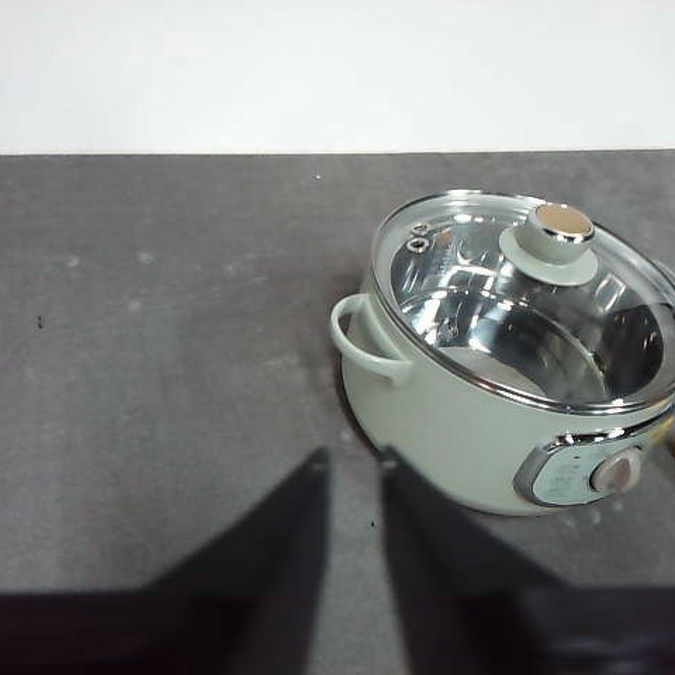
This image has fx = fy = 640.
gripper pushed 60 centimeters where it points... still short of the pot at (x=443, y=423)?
No.
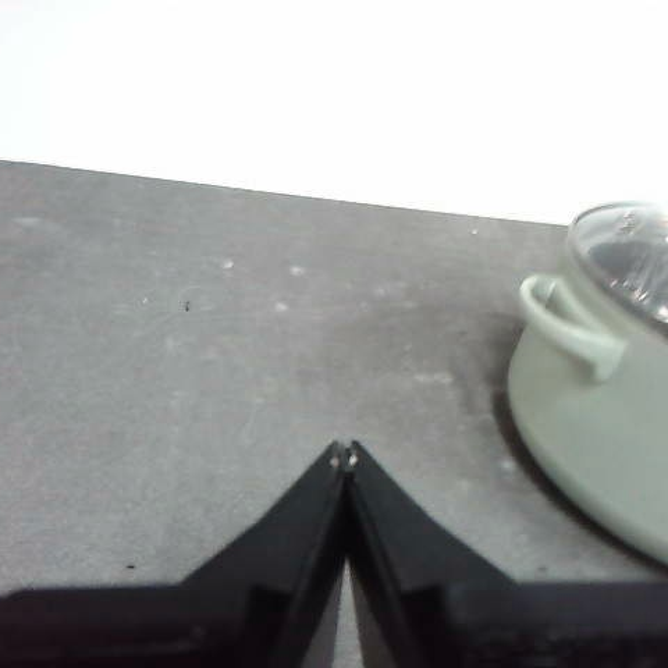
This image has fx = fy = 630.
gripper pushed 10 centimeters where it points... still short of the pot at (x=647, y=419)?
Yes.
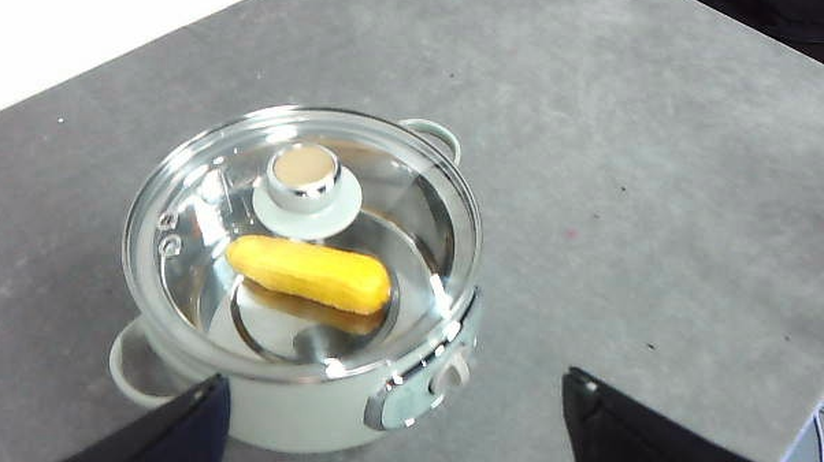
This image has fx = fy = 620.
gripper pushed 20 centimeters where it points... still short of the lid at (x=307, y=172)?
Yes.
